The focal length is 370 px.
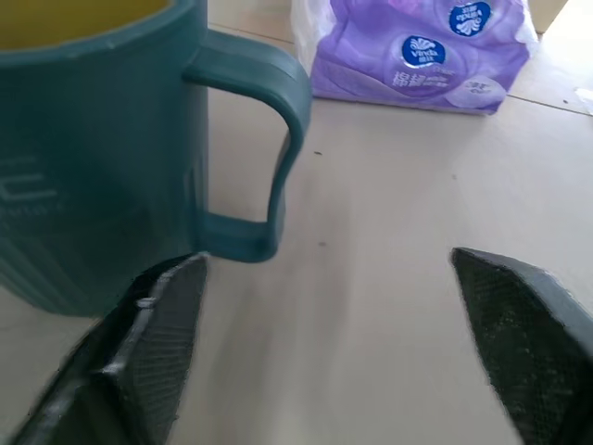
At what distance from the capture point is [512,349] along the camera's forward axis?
73 mm

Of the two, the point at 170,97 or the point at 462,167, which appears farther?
the point at 462,167

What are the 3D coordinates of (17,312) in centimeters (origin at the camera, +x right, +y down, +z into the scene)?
(-8.7, 2.9, 11.4)

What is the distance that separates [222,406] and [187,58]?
94 mm

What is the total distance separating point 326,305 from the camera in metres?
0.132

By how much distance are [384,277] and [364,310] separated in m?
0.017

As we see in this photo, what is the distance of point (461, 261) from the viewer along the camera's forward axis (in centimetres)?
9.5

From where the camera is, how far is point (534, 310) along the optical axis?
6.7 centimetres

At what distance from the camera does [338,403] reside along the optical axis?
0.113 meters

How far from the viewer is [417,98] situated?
0.217 m

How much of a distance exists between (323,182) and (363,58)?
0.256 feet

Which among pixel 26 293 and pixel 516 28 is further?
pixel 516 28

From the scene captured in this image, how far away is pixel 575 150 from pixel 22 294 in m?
0.288

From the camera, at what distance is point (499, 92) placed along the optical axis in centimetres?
22.0

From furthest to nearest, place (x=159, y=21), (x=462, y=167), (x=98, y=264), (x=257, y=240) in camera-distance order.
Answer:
(x=462, y=167) > (x=257, y=240) > (x=98, y=264) > (x=159, y=21)

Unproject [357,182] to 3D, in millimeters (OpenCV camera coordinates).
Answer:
(31, -19, 173)

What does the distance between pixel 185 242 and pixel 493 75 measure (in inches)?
7.99

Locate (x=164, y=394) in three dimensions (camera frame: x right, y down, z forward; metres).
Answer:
(-0.024, 0.033, 0.069)

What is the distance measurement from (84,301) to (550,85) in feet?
1.066

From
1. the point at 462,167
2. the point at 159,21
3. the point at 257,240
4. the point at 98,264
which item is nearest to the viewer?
the point at 159,21

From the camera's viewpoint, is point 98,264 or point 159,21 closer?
point 159,21

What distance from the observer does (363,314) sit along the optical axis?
132 millimetres

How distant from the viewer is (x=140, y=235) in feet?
0.323
